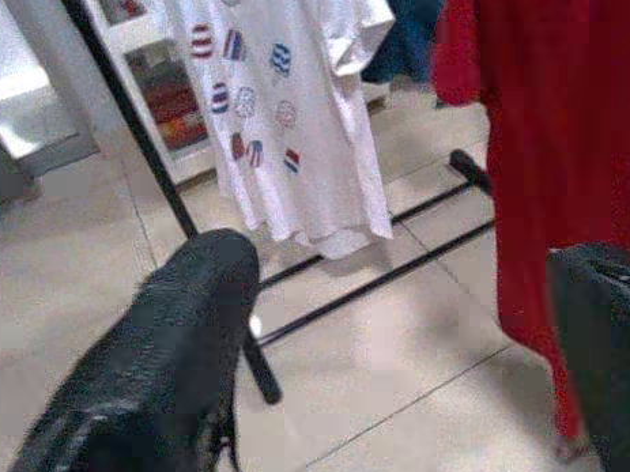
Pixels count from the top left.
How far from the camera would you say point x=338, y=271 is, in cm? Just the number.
117.4
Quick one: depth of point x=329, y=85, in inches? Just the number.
29.9
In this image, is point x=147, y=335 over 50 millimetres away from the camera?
yes
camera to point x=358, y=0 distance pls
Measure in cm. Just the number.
66.7
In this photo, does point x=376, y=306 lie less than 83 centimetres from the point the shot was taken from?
no
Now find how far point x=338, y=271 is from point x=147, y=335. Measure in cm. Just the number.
110.9
